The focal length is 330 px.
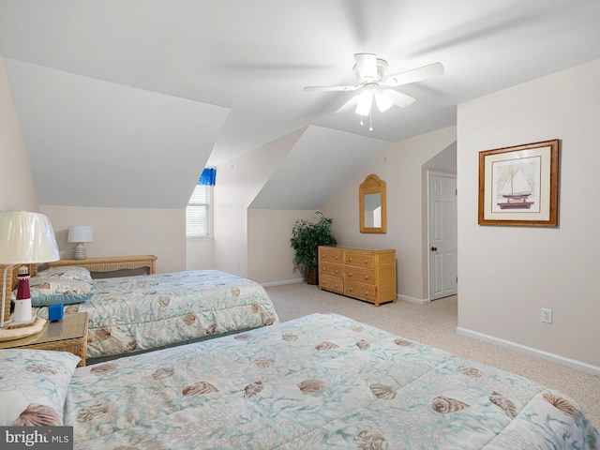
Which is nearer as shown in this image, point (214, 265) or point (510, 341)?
point (510, 341)

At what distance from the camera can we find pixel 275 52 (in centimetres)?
236

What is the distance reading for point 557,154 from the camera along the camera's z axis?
2713 millimetres

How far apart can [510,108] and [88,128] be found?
4.09m

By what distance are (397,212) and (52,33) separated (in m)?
4.37

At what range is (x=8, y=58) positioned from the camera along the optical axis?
2443mm

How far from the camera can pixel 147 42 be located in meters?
2.22

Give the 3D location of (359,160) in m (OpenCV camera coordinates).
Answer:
(0.97, -1.04, 5.38)

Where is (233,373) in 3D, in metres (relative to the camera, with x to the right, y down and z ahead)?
(-0.27, 0.61, 1.36)

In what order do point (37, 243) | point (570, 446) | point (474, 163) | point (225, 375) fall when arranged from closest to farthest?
point (570, 446) → point (225, 375) → point (37, 243) → point (474, 163)

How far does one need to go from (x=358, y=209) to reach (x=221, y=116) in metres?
2.97

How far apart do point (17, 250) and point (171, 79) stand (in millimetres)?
1862

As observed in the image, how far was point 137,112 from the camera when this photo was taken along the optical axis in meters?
3.30

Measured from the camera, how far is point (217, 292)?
9.78ft

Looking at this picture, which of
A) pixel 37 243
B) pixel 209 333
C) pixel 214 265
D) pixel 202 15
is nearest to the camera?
pixel 37 243

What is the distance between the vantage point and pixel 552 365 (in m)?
2.74

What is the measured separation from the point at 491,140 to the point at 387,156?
2.09 metres

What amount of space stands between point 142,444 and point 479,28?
2.68 metres

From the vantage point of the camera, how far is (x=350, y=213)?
592 cm

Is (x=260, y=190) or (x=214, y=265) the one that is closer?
(x=260, y=190)

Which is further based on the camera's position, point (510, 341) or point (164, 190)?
point (164, 190)

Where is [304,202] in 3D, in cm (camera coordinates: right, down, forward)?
(8, -43, 617)

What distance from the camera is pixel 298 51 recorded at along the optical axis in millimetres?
2326
